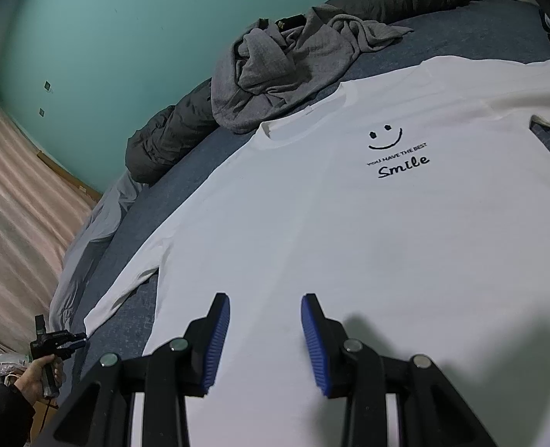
Compared with the spot at (215, 114), is the spot at (229, 154) farther from the camera? Reply YES or NO. NO
Do you think the spot at (186, 246) or the spot at (460, 291) is closer to the camera? the spot at (460, 291)
Please determine whether the spot at (276, 411) is closer to the camera than the spot at (275, 303). Reply YES or NO. YES
Range to the spot at (131, 201)? approx. 1.139 m
